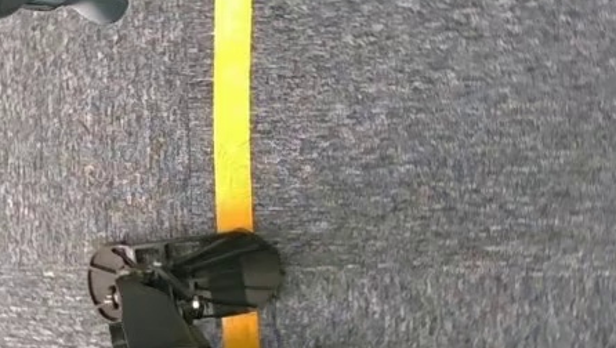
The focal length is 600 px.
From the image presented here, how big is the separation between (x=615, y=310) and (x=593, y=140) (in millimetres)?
164

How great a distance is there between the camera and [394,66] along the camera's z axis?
614mm

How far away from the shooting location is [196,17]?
61.1 centimetres

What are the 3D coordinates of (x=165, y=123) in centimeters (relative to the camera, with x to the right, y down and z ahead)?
(-15.4, -5.4, 62.4)

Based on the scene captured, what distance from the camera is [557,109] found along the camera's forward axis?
616 mm

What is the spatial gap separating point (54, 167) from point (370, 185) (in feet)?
1.13

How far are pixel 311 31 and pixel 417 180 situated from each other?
18.4 cm

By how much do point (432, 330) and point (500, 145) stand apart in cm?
19.7

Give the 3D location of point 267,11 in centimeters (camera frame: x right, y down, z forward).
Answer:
(-4.3, -16.8, 60.9)

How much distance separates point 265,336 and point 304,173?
7.03 inches

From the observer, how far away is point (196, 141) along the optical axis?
2.054 feet

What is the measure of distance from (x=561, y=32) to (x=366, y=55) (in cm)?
18.2

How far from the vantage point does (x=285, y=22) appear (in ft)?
2.00

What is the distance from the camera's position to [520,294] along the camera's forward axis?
637 millimetres

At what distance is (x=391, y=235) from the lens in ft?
2.08

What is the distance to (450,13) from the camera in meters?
0.61

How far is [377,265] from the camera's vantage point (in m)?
0.64

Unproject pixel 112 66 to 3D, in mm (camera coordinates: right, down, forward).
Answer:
(-212, -116, 618)
